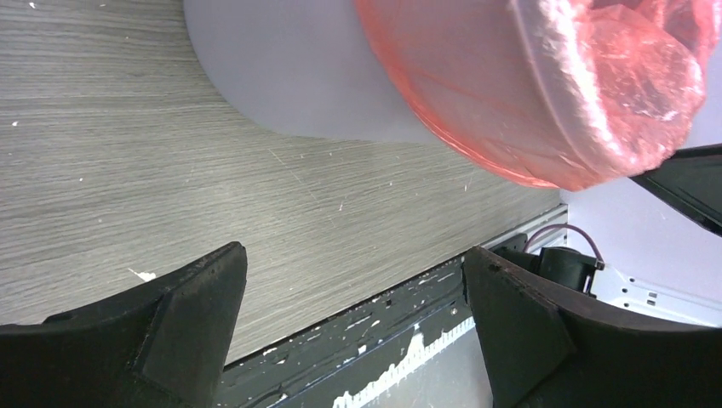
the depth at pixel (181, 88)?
approx. 0.280 m
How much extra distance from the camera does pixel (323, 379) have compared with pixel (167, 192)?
approx. 0.117 m
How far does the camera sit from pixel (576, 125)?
approx. 0.115 m
